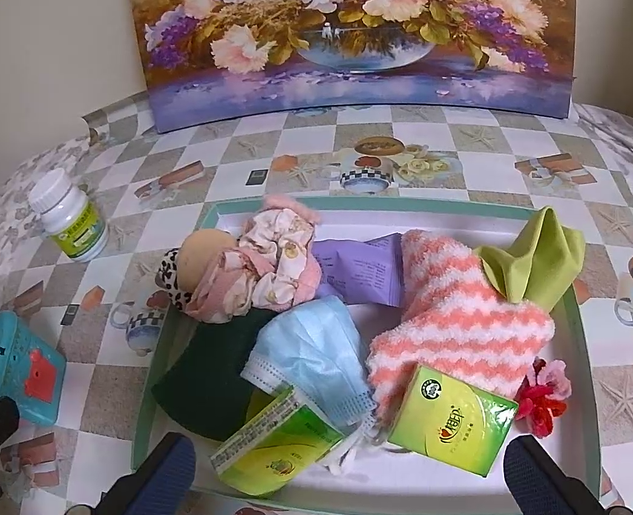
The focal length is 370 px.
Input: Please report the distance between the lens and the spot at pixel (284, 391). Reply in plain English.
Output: The spot at pixel (284, 391) lies at roughly 7.1 in from the camera.
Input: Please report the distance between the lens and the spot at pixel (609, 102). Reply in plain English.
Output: The spot at pixel (609, 102) lies at roughly 17.6 in from the camera.
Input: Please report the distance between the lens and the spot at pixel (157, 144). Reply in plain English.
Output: The spot at pixel (157, 144) lies at roughly 19.5 in from the camera.
